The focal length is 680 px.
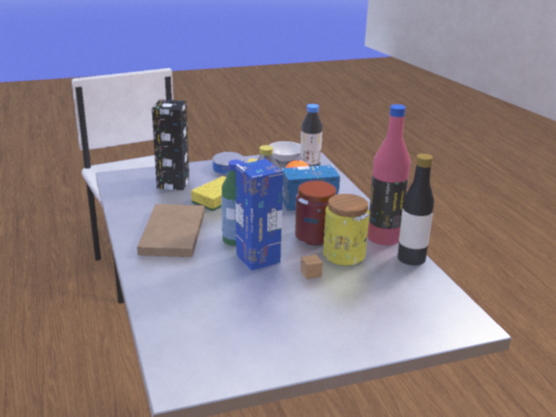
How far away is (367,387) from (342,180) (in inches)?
37.68

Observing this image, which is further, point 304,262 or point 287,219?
point 287,219

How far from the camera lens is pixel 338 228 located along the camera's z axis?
134.8cm

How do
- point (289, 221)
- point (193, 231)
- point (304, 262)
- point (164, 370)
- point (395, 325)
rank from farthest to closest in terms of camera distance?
point (289, 221) > point (193, 231) > point (304, 262) > point (395, 325) > point (164, 370)

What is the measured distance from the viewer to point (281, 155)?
1833 mm

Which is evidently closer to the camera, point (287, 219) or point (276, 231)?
point (276, 231)

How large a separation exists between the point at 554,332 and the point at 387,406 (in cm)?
85.1

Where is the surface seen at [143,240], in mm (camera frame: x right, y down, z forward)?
(-282, 67, 1423)

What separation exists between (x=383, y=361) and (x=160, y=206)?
68.0 centimetres

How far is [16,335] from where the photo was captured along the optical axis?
8.566 ft

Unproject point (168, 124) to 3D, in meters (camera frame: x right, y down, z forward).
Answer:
(-0.260, -0.200, 1.615)

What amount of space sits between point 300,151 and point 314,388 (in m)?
0.918

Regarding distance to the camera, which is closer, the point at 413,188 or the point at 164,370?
the point at 164,370

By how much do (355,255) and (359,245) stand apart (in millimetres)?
24

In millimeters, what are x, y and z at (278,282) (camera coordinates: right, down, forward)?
(1, 146, 1328)

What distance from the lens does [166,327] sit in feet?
3.907

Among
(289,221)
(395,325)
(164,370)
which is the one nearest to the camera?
(164,370)

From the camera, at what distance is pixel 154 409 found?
1.013 m

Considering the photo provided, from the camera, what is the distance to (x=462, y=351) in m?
1.165

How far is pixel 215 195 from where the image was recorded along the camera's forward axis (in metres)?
1.596

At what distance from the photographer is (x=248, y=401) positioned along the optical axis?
3.462 feet

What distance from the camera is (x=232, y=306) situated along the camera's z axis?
1.254 m

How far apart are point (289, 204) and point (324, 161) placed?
324 mm
